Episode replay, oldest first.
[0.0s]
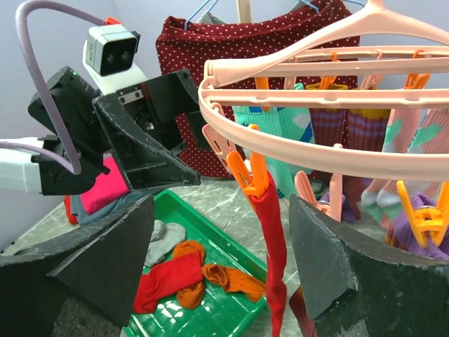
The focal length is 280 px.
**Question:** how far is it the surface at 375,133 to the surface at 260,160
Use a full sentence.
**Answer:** The direct distance between the surface at 375,133 and the surface at 260,160 works out to 34.6 cm.

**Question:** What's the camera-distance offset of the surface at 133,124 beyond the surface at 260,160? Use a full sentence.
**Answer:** The depth of the surface at 133,124 minus the depth of the surface at 260,160 comes out to 4.7 cm.

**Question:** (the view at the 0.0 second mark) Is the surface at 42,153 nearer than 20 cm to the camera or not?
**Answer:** No

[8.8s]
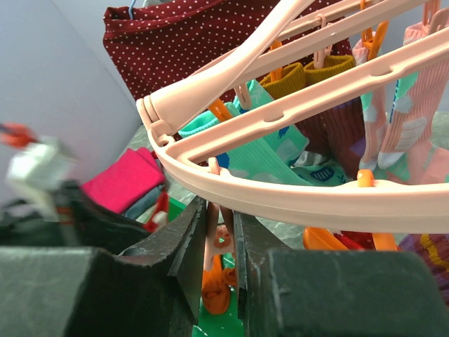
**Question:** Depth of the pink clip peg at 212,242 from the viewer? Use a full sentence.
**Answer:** In this image, the depth of the pink clip peg at 212,242 is roughly 14.4 cm.

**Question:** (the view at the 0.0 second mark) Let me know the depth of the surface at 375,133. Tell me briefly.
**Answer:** The surface at 375,133 sits 46.4 cm from the camera.

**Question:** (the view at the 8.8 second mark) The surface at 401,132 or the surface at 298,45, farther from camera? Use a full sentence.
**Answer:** Of the surface at 401,132 and the surface at 298,45, the camera is farther from the surface at 401,132.

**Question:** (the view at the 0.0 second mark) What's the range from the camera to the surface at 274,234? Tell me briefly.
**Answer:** The surface at 274,234 is at a depth of 23.3 cm.

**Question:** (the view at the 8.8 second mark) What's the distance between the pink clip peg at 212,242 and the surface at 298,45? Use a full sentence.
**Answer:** The surface at 298,45 lies at a distance from the pink clip peg at 212,242 of about 16.0 cm.

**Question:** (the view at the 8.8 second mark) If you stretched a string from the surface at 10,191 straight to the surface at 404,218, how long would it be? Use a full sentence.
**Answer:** The actual distance between the surface at 10,191 and the surface at 404,218 is close to 87.9 cm.

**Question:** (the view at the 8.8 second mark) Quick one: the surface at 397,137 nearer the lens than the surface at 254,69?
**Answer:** No

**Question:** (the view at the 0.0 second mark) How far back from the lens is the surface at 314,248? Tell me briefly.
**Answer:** The depth at the surface at 314,248 is 10.2 cm.

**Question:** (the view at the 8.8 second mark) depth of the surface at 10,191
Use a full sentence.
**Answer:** The picture puts the surface at 10,191 at a depth of 70.4 cm.

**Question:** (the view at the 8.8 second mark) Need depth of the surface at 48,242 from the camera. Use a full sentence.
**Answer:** By my estimate, the surface at 48,242 is 26.9 cm from the camera.

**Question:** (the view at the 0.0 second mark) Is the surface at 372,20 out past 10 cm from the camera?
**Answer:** Yes

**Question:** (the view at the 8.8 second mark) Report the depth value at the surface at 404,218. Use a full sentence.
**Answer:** In camera coordinates, the surface at 404,218 has a depth of 8.9 cm.

